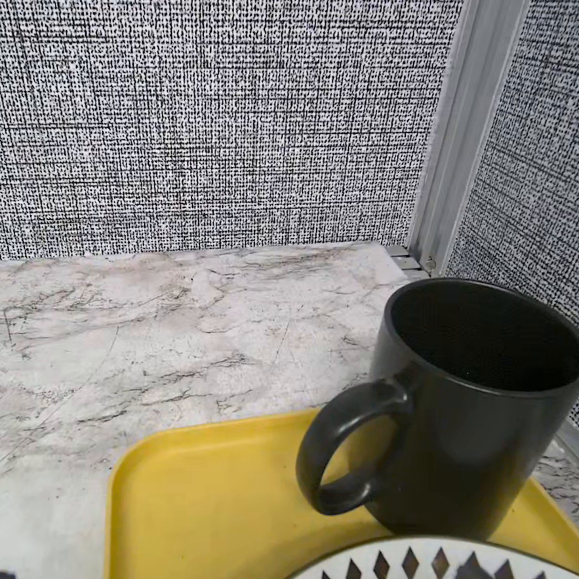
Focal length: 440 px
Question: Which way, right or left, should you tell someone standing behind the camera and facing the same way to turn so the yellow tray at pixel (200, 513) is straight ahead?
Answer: Left

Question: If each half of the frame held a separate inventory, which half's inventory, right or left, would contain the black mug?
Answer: Right

